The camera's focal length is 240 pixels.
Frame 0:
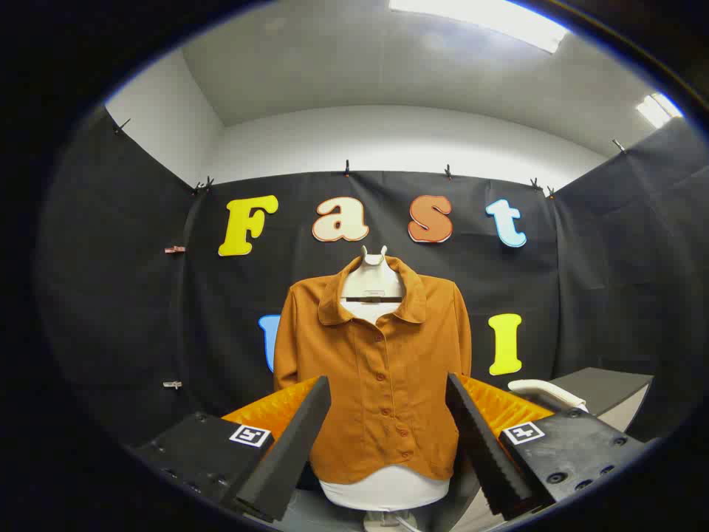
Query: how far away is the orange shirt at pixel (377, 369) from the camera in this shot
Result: Its depth is about 44.4 cm.
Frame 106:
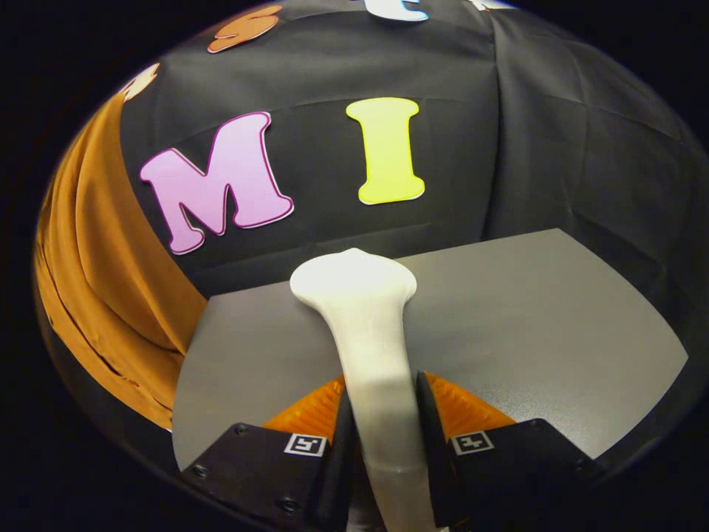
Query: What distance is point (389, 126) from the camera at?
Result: 48.3 cm or so.
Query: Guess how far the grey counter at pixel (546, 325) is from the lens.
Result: The camera is 15.2 cm from the grey counter at pixel (546, 325).
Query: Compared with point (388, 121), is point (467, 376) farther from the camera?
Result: no
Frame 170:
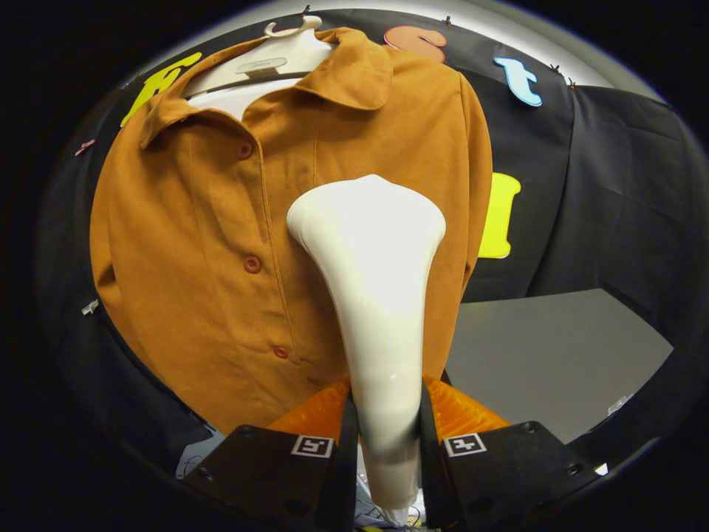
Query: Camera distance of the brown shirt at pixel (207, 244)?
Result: Approximately 16.6 cm.
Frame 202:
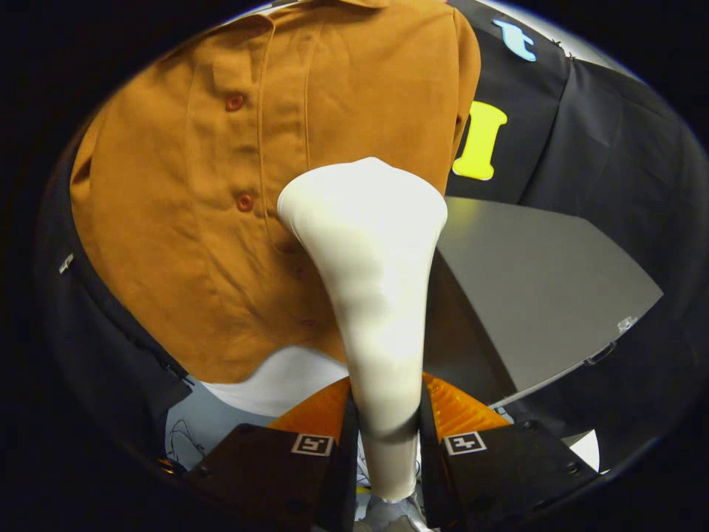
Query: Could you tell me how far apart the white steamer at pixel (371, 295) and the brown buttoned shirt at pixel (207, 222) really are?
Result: I get 14.8 cm.
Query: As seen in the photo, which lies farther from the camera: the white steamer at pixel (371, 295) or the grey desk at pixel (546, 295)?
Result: That would be the grey desk.
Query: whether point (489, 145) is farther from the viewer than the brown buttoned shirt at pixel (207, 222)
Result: yes
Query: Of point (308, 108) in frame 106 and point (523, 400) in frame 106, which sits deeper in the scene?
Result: Probably point (308, 108) in frame 106.
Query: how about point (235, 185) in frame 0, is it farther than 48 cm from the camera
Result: yes
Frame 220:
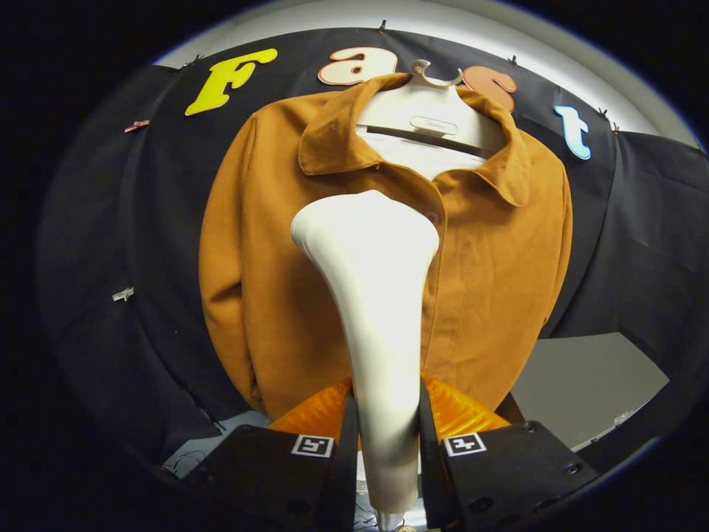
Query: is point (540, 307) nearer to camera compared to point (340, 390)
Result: no
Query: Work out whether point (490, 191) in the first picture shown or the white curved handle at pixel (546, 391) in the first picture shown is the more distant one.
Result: It would be point (490, 191) in the first picture shown.
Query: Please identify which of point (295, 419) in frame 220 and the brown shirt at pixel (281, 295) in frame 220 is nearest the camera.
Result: The nearer one is point (295, 419) in frame 220.
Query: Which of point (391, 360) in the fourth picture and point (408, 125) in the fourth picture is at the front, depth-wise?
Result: The closer one is point (391, 360) in the fourth picture.
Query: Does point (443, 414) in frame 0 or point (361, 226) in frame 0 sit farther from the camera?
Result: Point (361, 226) in frame 0 is farther.
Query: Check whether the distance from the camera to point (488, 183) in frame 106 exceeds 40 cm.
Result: yes
